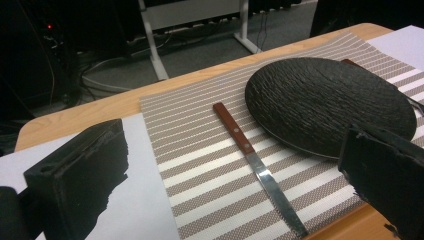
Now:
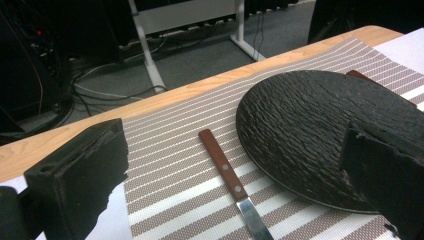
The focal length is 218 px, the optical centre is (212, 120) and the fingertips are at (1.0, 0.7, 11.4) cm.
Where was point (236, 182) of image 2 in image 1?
[245, 141]
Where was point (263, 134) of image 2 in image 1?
[267, 106]
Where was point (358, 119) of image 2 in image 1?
[348, 97]
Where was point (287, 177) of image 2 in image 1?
[287, 137]
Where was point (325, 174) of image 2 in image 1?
[317, 136]
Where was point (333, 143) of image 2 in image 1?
[325, 114]
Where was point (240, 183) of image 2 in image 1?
[249, 141]
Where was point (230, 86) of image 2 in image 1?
[238, 71]
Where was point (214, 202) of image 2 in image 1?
[227, 156]
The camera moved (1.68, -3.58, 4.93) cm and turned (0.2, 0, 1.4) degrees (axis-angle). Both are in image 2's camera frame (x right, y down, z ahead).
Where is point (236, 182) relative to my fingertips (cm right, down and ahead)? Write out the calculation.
Same point in image 1: (245, 141)
Lens distortion: small
With the camera's turn undone = (245, 141) rotated by (-0.2, 0, -1.4) degrees = (246, 141)
Shift in y = 141 - 182 = -41 px
Pixels from centre = 141 - 120 = 21 px
Depth = (focal length · move down - pixels from centre · move ahead) / shift = (218 · (-3.58) - 21 · 4.93) / (-41) = (-780.44 - 103.53) / (-41) = -883.97 / (-41) = 21.6 cm
Right of the camera = (x - centre x) · depth / focal length = (236 - 212) · 21.6 / 218 = 2.4 cm
Down from the camera = (y - centre y) · depth / focal length = (182 - 120) · 21.6 / 218 = 6.1 cm
Offset = (right, down, depth) - fingertips = (2.4, 6.1, 21.6) - (1.0, 0.7, 11.4) = (1.4, 5.4, 10.2) cm
If I closed now, would that point be between the fingertips? no
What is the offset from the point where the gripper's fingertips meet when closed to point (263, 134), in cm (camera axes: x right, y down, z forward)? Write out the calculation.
Same point in image 1: (267, 106)
Lens distortion: small
With the camera's turn undone = (267, 106) rotated by (-0.2, 0, -1.4) degrees = (267, 105)
Shift in y = 105 - 134 = -29 px
Pixels from centre = 105 - 120 = -15 px
Depth = (focal length · move down - pixels from centre · move ahead) / shift = (218 · (-3.58) - (-15) · 4.93) / (-29) = (-780.44 - (-73.95)) / (-29) = -706.49 / (-29) = 24.4 cm
Right of the camera = (x - centre x) · depth / focal length = (263 - 212) · 24.4 / 218 = 5.7 cm
Down from the camera = (y - centre y) · depth / focal length = (134 - 120) · 24.4 / 218 = 1.6 cm
Offset = (right, down, depth) - fingertips = (5.7, 1.6, 24.4) - (1.0, 0.7, 11.4) = (4.7, 0.9, 13.0) cm
If I closed now, would that point be between the fingertips? no
